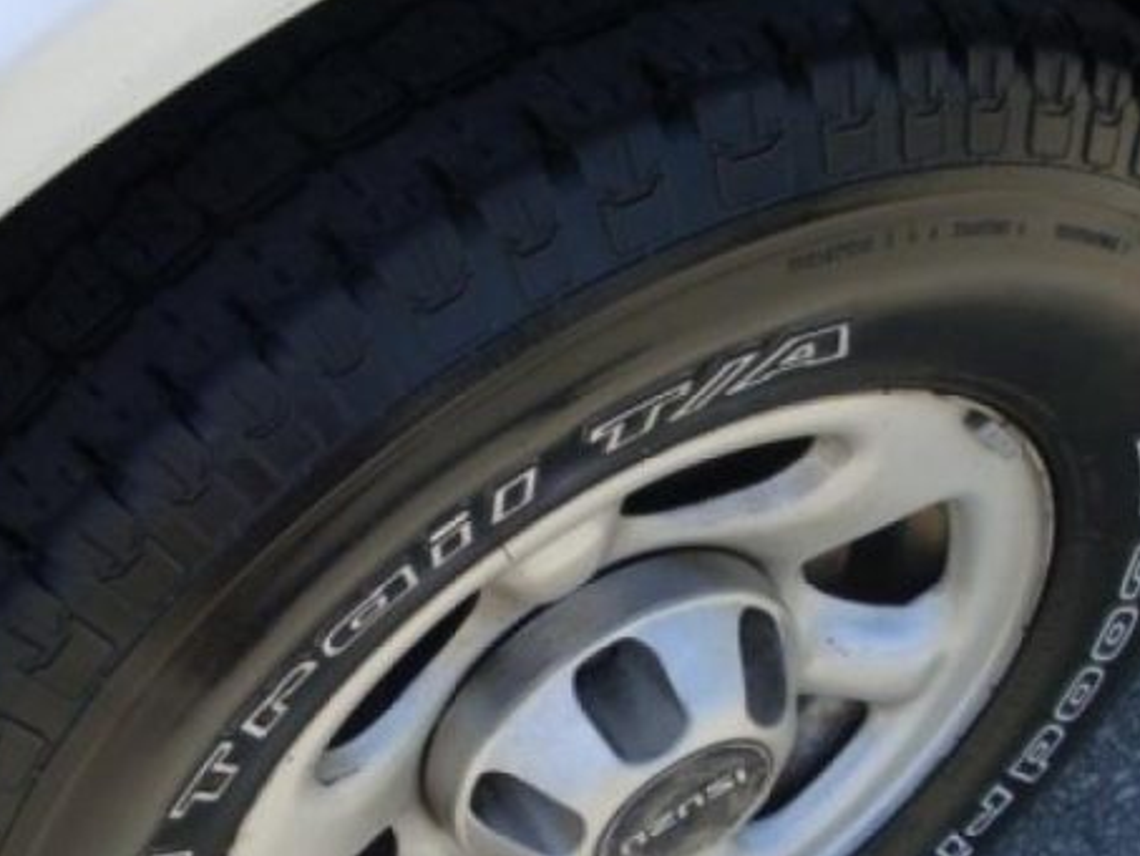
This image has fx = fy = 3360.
how wide the wheel center cap near (620, 726) is?
[A] 0.51 m
[B] 0.30 m
[C] 0.18 m
[D] 0.11 m
Answer: C
What's the distance to the tire near (419, 446) from the camera position?
[A] 0.36 m
[B] 1.33 m
[C] 0.86 m
[D] 0.56 m
Answer: B
Between the silver alloy wheel near (627, 731) and the tire near (419, 446), what's the distance?
[A] 0.53 m
[B] 0.24 m
Answer: B
